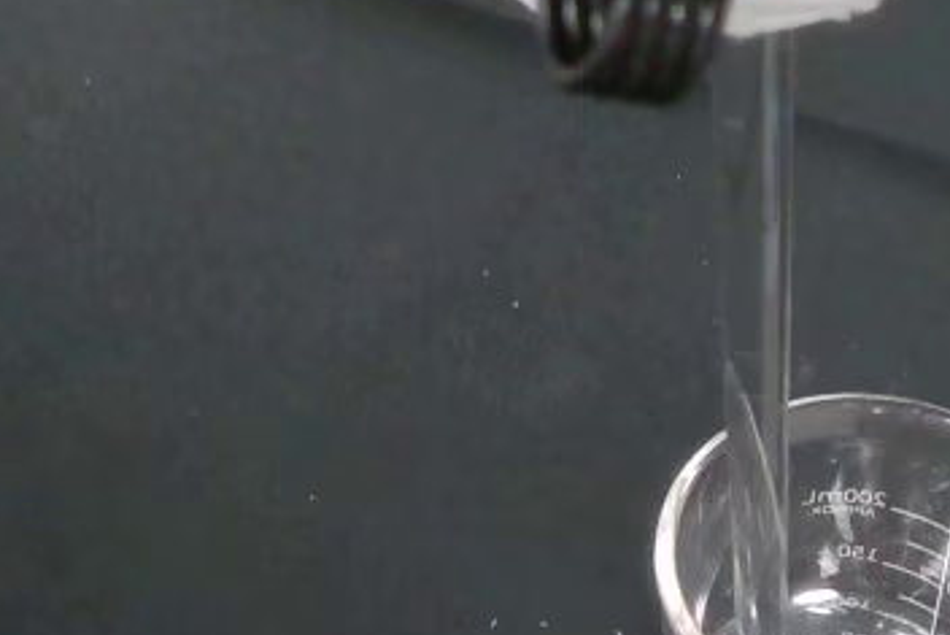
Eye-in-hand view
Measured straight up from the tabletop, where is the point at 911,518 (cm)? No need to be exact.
Its height is 7 cm.

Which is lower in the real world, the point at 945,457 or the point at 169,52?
The point at 169,52 is lower.

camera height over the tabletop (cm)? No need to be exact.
It's 32 cm up.

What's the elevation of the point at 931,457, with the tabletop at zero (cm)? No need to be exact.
It's 9 cm up.

